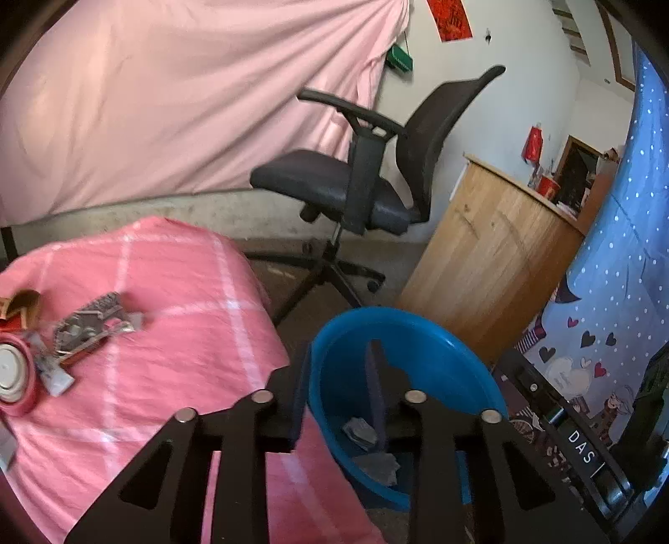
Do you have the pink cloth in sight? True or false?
True.
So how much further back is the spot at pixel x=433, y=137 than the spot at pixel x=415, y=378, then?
Approximately 8.2 cm.
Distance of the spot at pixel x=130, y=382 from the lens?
Approximately 11.4 cm.
